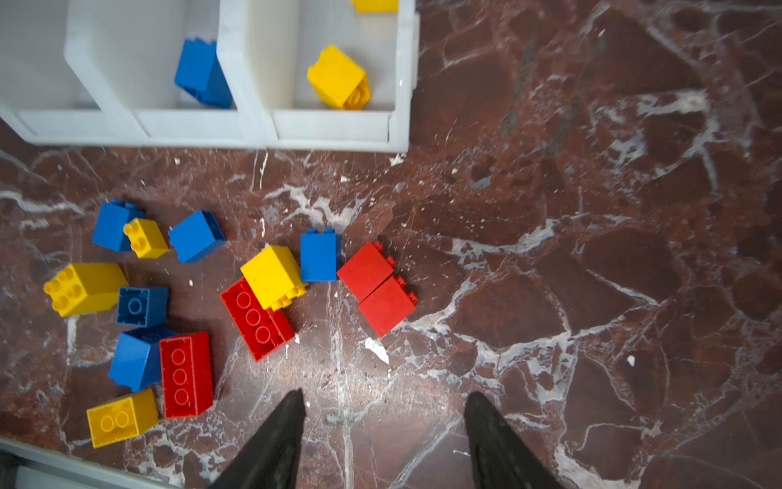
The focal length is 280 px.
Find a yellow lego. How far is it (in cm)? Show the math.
Position in the image: (82, 289)
Edge pixels: (82, 264), (89, 312)
Size in the image = √((89 - 82)² + (312 - 264)²) = 49 px
Physical size ≈ 4.2 cm
Depth = focal length × physical size / size in the image = 280 × 4.2 / 49 = 24.0 cm
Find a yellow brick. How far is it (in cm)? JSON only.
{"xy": [118, 420], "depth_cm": 24.7}
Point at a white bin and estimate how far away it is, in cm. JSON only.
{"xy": [107, 97], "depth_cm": 21.6}
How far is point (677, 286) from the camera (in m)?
0.216
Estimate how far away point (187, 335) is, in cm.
25.2
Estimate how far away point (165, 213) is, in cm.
27.4
